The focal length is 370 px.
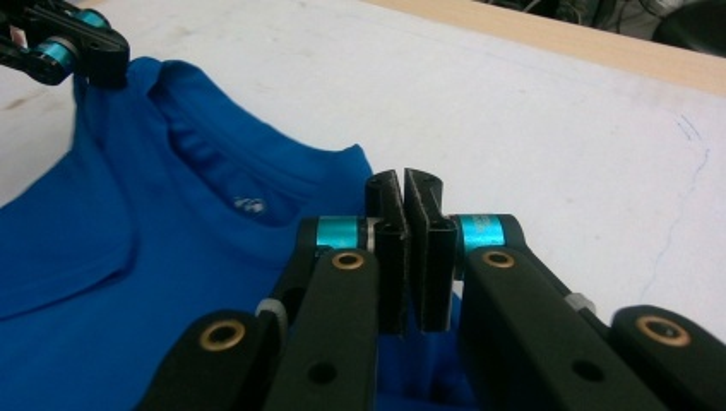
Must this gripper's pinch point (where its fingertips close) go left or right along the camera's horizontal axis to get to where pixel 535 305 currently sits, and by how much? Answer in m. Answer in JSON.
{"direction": "right", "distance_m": 0.019}

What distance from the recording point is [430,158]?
0.721 ft

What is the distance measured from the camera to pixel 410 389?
13.6 centimetres

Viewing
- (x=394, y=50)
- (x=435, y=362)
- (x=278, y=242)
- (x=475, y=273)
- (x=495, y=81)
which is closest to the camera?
(x=475, y=273)

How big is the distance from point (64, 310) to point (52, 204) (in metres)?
0.082

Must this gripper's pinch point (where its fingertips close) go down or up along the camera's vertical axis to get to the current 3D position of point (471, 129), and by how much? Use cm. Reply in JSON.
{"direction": "up", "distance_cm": 5.4}

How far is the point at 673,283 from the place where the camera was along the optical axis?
157 mm

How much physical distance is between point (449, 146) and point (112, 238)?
19.8 cm

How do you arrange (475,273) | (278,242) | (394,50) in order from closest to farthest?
(475,273) < (278,242) < (394,50)

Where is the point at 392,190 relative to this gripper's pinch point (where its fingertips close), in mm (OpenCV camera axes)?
(0, -10, -9)

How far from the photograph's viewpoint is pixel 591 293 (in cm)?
15.9

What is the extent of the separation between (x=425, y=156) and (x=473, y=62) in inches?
4.04

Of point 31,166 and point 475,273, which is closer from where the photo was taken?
point 475,273

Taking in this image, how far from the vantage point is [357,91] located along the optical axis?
27.1 centimetres

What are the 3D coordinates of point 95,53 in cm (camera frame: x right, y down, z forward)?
(-12.5, -7.1, 17.3)

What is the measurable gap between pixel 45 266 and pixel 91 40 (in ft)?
0.396

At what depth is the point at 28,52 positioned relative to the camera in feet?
0.531

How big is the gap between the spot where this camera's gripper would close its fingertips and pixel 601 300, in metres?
0.108

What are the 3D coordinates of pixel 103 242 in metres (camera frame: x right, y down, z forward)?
(-0.141, 0.020, 0.202)

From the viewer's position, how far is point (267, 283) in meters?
0.177

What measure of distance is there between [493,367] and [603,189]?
0.168 m

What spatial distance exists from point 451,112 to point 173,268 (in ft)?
0.615

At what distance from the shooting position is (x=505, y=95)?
24.6 cm

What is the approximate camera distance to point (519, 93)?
24.6 centimetres

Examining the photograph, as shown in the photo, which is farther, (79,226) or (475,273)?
(79,226)

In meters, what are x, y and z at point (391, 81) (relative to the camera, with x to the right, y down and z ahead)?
(0.021, -0.090, 0.272)

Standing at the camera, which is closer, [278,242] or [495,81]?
[278,242]
